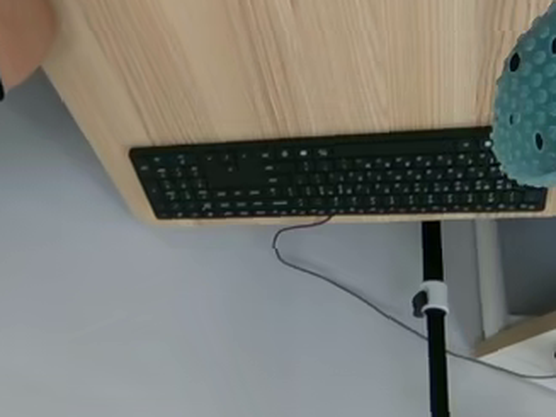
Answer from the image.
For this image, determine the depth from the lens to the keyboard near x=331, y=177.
roughly 70.2 cm
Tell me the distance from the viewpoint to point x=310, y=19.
roughly 55.8 cm
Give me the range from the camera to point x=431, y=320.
roughly 77.5 cm
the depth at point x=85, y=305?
roughly 74.8 cm
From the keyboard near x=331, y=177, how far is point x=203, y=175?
roughly 13.5 cm
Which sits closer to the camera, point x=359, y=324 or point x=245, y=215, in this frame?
point x=245, y=215
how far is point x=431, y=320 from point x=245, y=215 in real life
roughly 23.2 cm
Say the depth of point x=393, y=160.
roughly 67.6 cm
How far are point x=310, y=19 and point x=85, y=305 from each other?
roughly 41.1 cm
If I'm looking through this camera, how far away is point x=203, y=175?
roughly 72.1 cm
